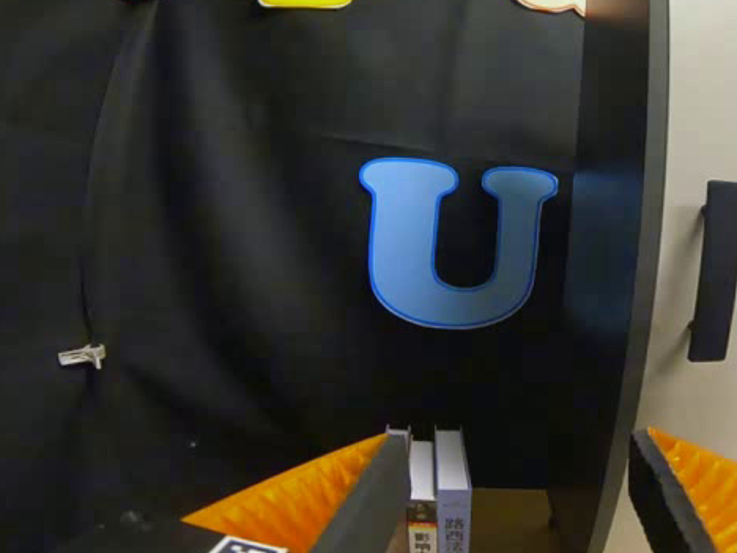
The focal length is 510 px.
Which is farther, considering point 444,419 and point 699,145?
point 444,419

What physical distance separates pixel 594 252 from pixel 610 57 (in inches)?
9.32

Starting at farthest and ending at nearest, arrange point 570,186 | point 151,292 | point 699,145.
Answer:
point 151,292 > point 570,186 > point 699,145

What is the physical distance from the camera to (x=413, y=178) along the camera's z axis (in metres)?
0.768

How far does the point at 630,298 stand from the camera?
336 mm

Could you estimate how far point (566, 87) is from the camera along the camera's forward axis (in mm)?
720

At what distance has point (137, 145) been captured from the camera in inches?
31.53

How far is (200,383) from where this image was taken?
88.9 centimetres

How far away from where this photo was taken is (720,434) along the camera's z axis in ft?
1.072

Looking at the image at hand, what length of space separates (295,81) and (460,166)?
318 mm

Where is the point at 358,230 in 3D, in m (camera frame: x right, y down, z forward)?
(-0.017, -0.080, 0.796)

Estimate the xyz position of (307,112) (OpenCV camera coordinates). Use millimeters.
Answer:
(-109, -291, 774)

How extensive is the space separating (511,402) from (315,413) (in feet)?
1.108

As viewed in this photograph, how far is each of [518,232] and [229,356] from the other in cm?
55.7

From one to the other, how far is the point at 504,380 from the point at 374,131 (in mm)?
507

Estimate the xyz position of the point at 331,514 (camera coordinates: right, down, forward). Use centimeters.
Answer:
(-1.4, 6.9, 11.7)

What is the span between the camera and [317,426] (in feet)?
2.862

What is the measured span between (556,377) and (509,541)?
0.314m

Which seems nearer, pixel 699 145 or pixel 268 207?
pixel 699 145

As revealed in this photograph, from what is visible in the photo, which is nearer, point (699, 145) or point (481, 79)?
point (699, 145)

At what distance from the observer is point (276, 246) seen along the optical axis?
0.817 m

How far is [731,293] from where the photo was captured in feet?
0.904

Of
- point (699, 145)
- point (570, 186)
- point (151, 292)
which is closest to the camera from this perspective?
point (699, 145)
